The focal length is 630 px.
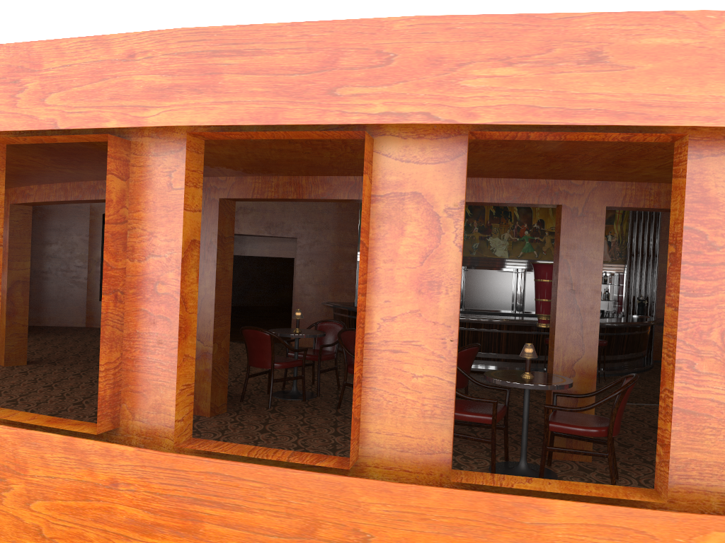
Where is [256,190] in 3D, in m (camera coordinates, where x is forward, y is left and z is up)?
(5.67, 0.96, 0.81)

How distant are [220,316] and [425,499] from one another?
12.5 ft

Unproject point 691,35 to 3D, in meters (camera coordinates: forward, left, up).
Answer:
(2.35, -1.23, 0.92)

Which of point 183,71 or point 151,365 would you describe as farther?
point 151,365

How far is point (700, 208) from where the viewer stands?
257cm

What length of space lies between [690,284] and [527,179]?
2.62 m

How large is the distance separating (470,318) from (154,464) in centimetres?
911

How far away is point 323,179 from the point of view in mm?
5454

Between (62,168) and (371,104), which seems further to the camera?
(62,168)

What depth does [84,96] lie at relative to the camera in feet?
9.69

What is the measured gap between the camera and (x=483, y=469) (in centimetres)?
472

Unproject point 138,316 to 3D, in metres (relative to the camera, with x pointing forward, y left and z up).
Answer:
(3.12, 1.11, -0.18)

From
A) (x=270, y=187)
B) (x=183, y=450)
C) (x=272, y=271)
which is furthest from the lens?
(x=272, y=271)

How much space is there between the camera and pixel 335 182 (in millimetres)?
5422

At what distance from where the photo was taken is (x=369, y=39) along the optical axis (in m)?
2.57

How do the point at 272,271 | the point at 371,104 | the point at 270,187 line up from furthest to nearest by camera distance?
the point at 272,271 > the point at 270,187 > the point at 371,104

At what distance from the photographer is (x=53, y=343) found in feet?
33.3

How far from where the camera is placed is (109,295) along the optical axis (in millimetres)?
3038

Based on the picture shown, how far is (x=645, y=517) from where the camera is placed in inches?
94.7

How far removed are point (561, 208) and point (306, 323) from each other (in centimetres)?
966

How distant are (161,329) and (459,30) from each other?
6.36ft

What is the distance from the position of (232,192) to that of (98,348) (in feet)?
17.6

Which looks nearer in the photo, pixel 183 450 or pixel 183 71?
pixel 183 71
